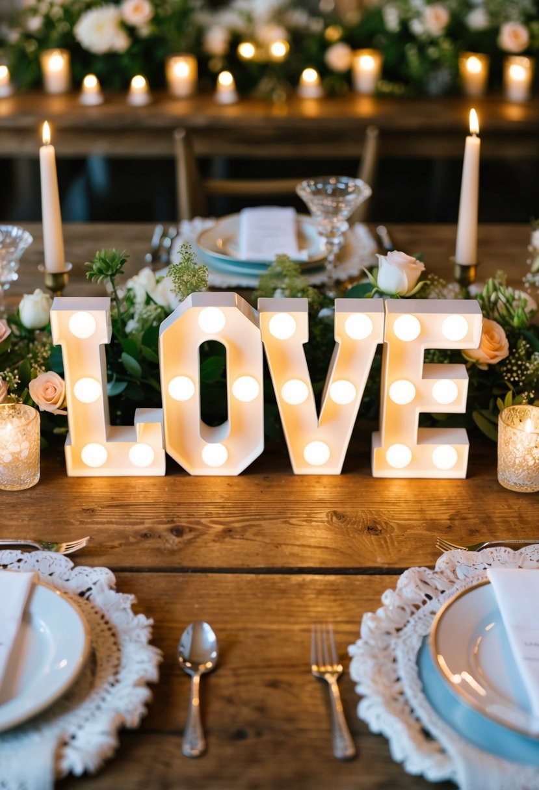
Q1. Distance, the silver fork located at (331, 675) to the silver spoon located at (197, 666), in metres?
A1. 0.13 metres

Q2. Can you tell me which is farther away, pixel (344, 644) or the white lace doily located at (343, 269)?
A2. the white lace doily located at (343, 269)

Q3. Tell me how far into the scene the round plate located at (480, 659) sits, measured from the camera. Report lengths in metres.
A3. 1.24 metres

Q4. Please report the distance between the lens and the silver spoon located at (197, 666). Report lengths in metres.
A4. 1.26 metres

Q5. Quick one: depth of the silver fork located at (331, 675), in metres?
A5. 1.25 metres

Q6. How far off is pixel (456, 620) from whoever took this picture, in metres?
A6. 1.28 metres

